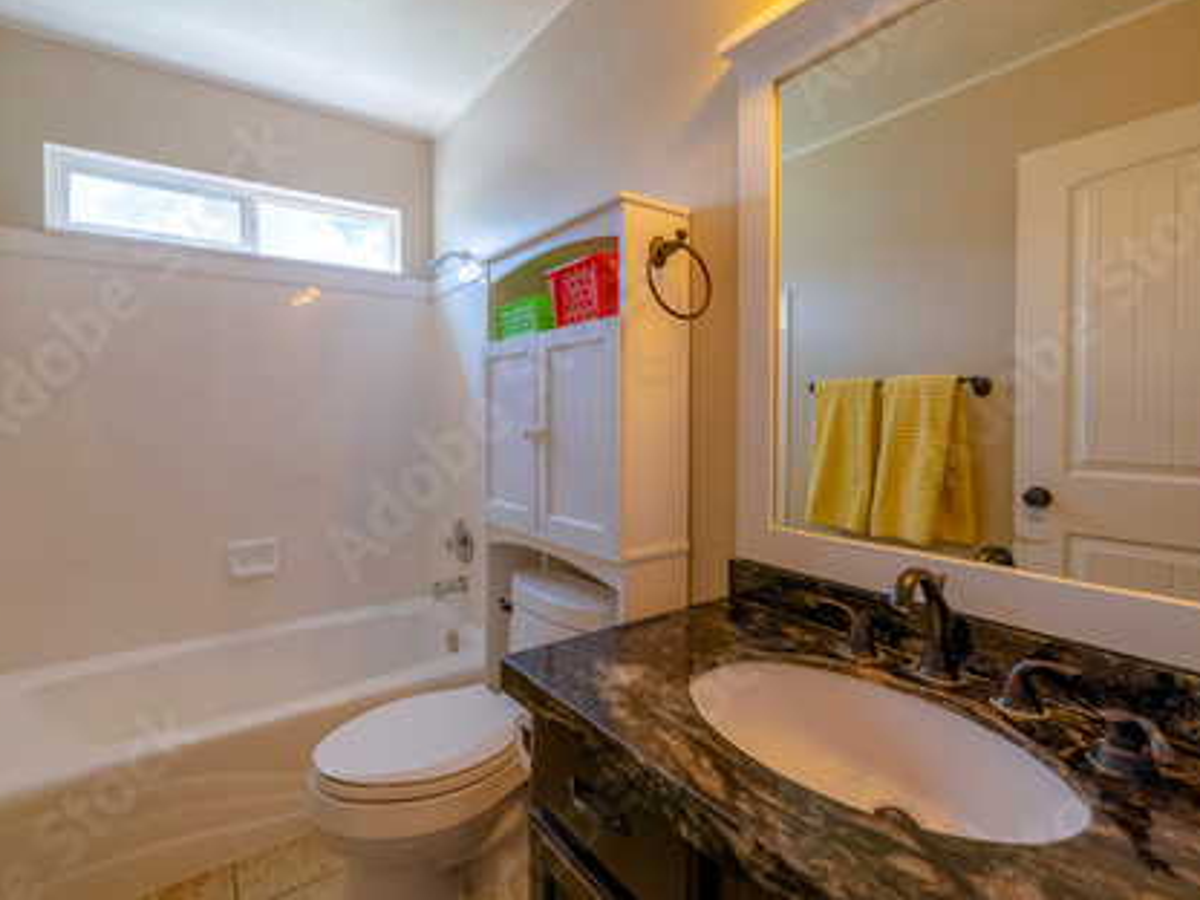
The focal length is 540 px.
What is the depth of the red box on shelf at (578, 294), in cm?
131.9
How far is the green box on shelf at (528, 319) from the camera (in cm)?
157.6
